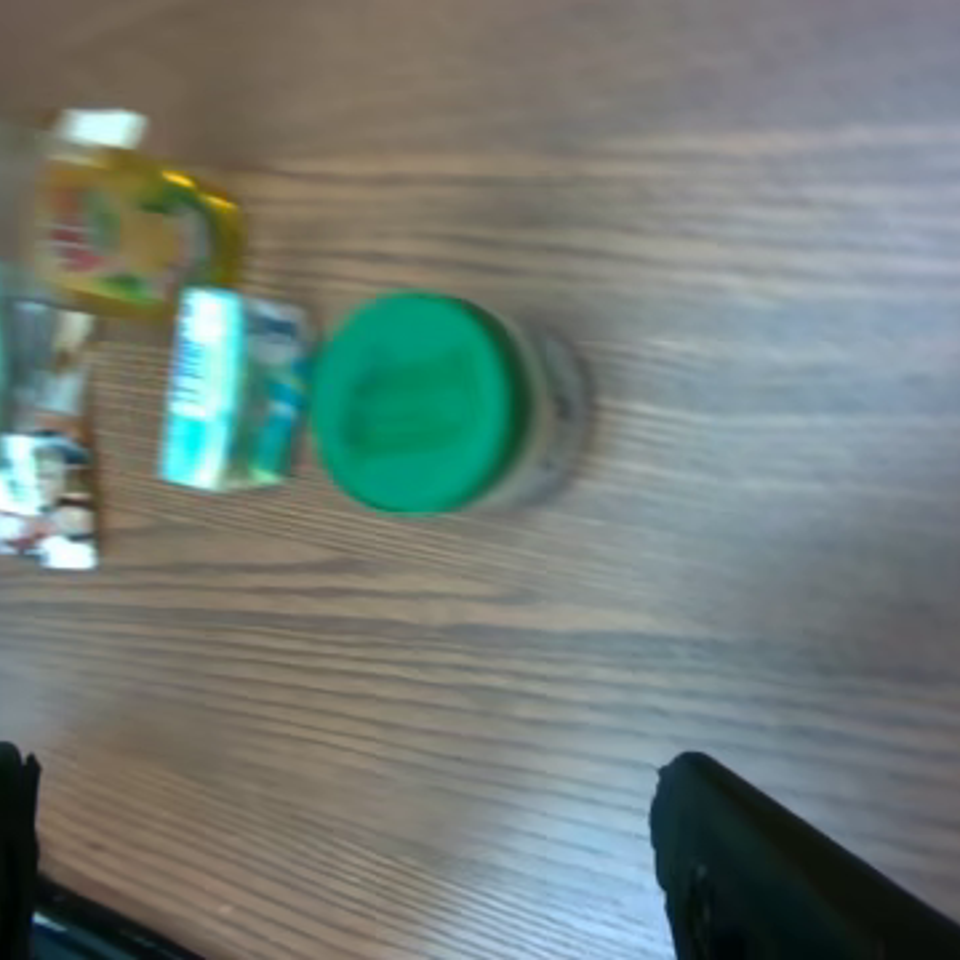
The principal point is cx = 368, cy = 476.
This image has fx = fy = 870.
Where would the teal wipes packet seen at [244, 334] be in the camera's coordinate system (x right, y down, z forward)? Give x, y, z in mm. (-47, -53, 325)
